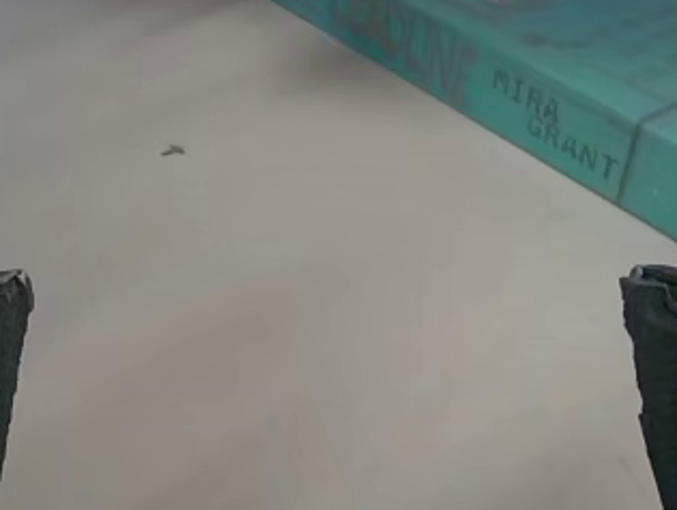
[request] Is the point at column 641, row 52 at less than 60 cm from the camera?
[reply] yes
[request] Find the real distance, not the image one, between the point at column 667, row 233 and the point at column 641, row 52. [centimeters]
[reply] 6.3 cm or so.
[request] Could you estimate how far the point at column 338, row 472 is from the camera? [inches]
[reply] About 7.1 in.
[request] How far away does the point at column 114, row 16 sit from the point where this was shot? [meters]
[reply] I'd estimate 0.355 m.
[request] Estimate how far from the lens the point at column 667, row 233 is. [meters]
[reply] The point at column 667, row 233 sits about 0.256 m away.
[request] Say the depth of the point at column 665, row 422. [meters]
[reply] The point at column 665, row 422 sits about 0.095 m away.
